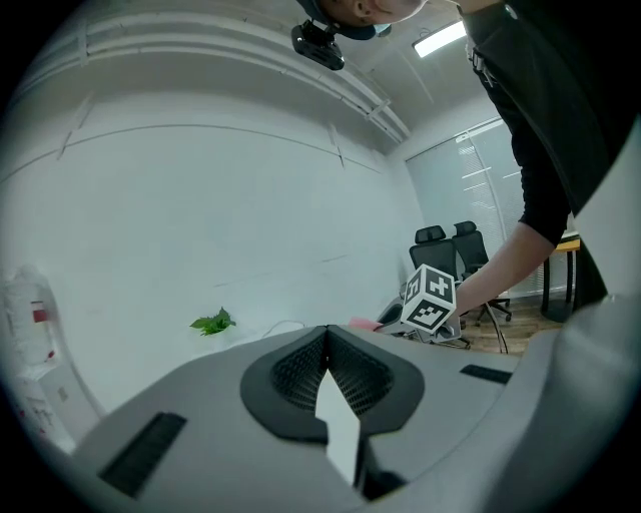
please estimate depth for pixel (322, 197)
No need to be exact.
123 cm

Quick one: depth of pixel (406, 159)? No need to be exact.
208 cm

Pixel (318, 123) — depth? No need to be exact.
141 cm

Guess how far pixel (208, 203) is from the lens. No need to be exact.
72 cm

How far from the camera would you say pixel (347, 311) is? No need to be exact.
119 cm

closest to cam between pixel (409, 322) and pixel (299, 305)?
pixel (409, 322)

